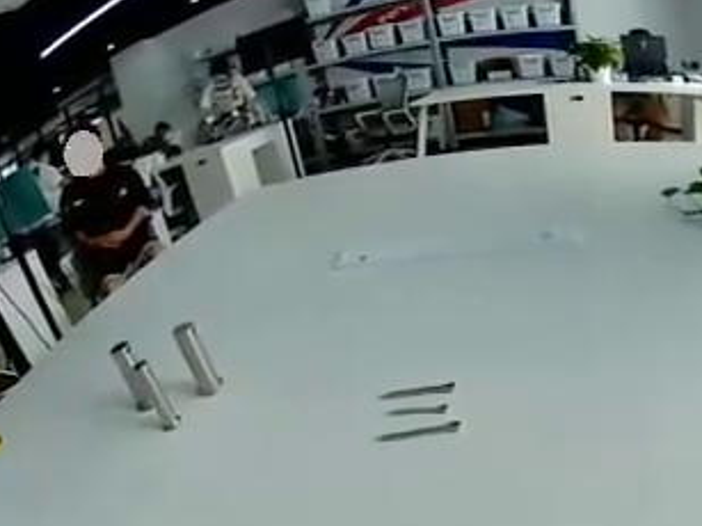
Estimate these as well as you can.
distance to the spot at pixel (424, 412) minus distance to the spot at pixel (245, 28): -5.07 meters.
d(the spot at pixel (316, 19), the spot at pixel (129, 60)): 2.49 meters.
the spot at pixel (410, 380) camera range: 0.35 meters.
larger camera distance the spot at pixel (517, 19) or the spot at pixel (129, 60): The spot at pixel (129, 60).
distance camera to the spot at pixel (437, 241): 0.60 meters.
